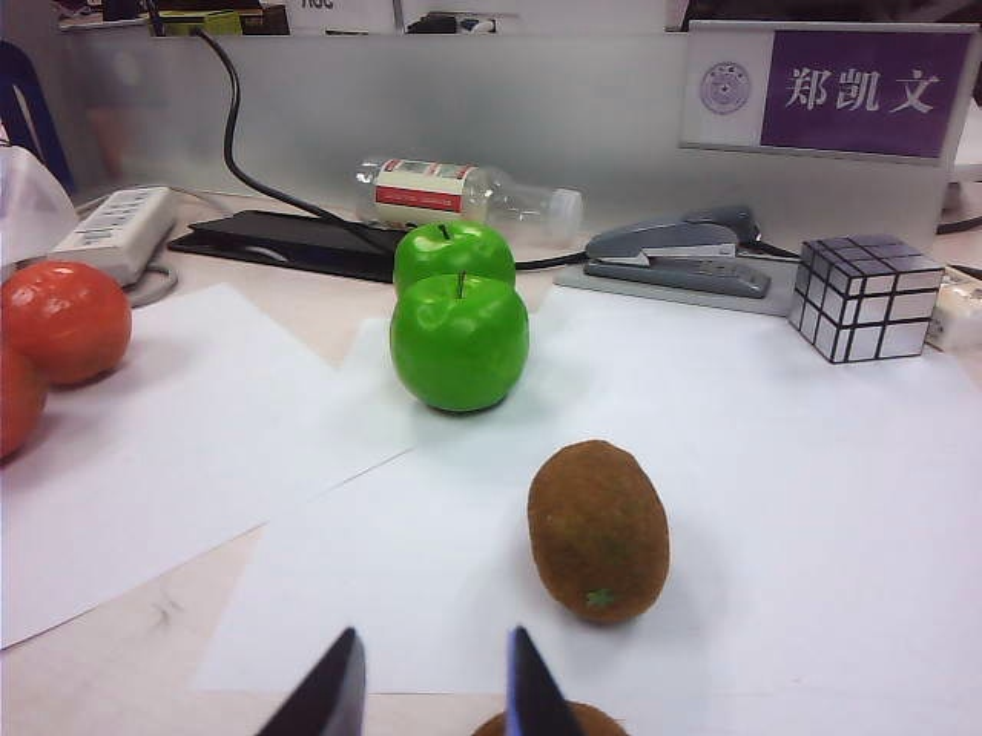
Edge to edge, how wide is the apple at pixel (x=458, y=342)? -> ~8 cm.
Could you estimate how far the plastic bottle at pixel (x=462, y=190) is from the camera? -> ~60 cm.
I need to know which is nearer the camera, the stapler at pixel (x=675, y=253) or the apple at pixel (x=458, y=342). -> The apple.
What distance is the power strip at pixel (x=115, y=230) from the camera at? -> ~58 cm.
